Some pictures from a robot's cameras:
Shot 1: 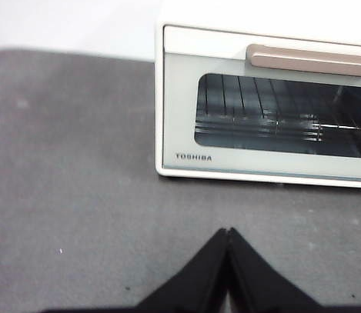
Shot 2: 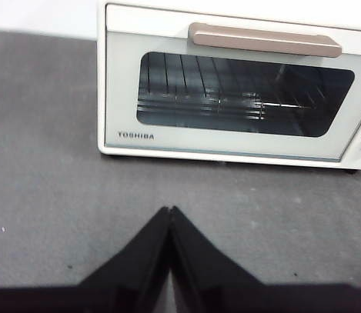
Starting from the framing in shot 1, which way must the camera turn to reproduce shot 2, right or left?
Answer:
right
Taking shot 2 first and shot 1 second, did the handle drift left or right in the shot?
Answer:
right
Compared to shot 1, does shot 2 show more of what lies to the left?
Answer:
no
